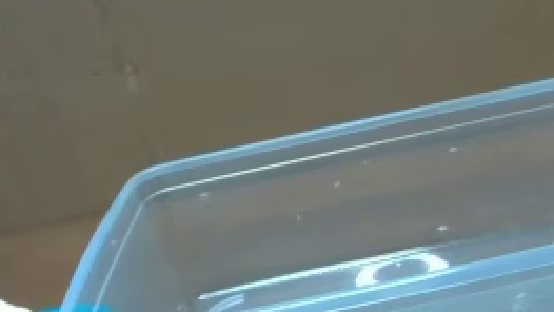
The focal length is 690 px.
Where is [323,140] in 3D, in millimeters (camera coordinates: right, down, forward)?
(30, -10, 434)

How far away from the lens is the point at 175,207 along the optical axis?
1.481 ft

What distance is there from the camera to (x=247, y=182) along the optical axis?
444 mm

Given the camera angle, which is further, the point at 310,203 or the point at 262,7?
the point at 262,7

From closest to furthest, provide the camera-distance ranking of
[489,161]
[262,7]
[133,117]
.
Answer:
1. [489,161]
2. [262,7]
3. [133,117]

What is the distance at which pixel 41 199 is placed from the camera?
670 mm

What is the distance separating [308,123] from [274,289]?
0.659 feet

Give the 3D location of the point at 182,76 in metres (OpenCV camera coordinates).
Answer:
(-0.080, -0.068, 0.611)

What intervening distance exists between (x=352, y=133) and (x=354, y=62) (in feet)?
0.59

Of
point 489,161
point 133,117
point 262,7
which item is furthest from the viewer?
point 133,117

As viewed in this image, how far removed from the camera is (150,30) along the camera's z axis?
0.59 meters

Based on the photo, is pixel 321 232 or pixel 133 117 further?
pixel 133 117

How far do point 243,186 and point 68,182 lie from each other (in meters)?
0.28

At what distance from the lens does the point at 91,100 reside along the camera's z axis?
625 millimetres

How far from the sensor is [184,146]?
0.64m

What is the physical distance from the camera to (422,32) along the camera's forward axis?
582 millimetres

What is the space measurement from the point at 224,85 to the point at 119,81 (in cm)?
9.1

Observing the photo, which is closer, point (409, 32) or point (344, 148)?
point (344, 148)

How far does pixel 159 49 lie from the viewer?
0.60 meters

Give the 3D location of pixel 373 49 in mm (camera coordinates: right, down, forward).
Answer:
(85, -92, 591)

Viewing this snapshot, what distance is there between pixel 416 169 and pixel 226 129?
0.779 ft

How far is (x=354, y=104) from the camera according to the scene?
2.014 ft

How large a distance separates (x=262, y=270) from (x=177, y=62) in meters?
0.22
